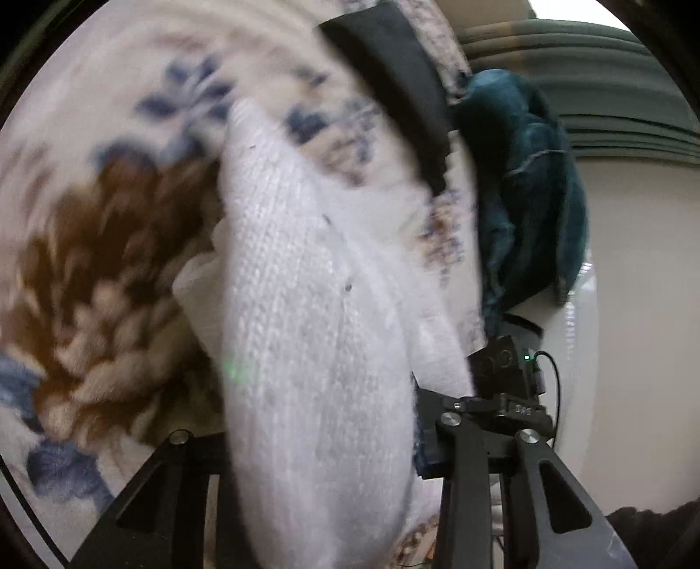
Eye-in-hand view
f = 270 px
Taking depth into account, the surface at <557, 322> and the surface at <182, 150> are 114.7cm apart.
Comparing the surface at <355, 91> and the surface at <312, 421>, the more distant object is the surface at <355, 91>.
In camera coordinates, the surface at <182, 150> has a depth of 9.9cm.
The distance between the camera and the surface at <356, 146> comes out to 21.8cm.
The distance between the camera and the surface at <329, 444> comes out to 6.4cm.
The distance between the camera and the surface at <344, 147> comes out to 20.4cm.
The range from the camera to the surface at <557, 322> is 81.2cm.
